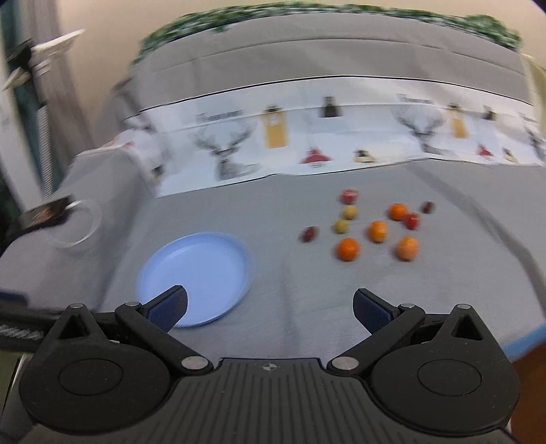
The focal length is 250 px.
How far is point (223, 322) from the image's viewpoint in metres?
0.350

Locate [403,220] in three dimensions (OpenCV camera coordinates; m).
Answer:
(0.266, -0.019, 0.465)

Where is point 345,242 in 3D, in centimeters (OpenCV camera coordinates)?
(12.4, 2.1, 41.3)

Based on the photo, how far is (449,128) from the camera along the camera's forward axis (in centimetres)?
64.5

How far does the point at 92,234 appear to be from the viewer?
15.39 inches

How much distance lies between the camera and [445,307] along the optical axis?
300 mm

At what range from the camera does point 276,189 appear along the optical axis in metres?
0.614

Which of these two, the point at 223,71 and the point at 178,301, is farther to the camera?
the point at 223,71

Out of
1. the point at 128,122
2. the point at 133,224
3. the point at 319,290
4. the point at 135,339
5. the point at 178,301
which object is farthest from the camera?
the point at 128,122

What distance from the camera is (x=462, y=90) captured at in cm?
59.0

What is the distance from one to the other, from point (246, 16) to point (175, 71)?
289mm

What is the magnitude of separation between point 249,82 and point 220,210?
402mm

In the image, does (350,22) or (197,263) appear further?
(350,22)

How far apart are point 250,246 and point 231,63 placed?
0.556m

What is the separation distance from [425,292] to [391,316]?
31.0cm

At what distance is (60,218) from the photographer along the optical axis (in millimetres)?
341

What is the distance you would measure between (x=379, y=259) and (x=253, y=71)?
24.27 inches

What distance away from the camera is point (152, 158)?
0.651 meters

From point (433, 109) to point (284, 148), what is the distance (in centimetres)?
51.9

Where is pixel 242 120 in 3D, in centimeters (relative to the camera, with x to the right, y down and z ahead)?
(-8.5, -32.4, 70.8)

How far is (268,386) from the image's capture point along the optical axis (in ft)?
0.164

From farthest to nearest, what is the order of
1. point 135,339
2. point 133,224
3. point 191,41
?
1. point 191,41
2. point 133,224
3. point 135,339

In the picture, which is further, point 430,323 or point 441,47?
point 441,47
